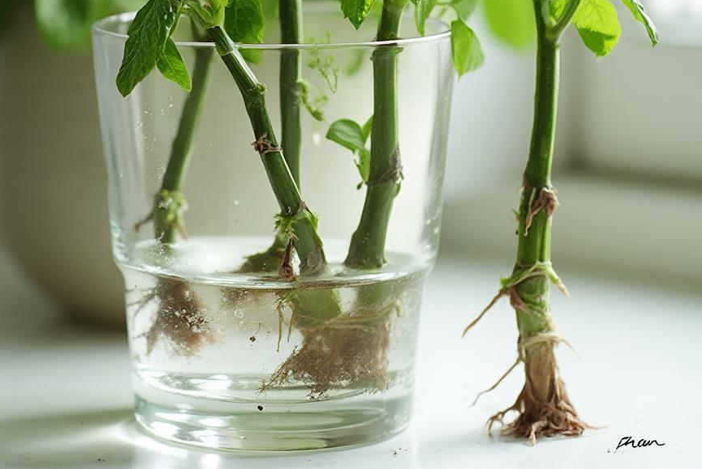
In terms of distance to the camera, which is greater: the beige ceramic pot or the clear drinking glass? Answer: the beige ceramic pot
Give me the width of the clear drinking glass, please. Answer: 7.8 cm
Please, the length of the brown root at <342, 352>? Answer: 3.4 cm
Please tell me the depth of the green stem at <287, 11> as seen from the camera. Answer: 45.4 cm
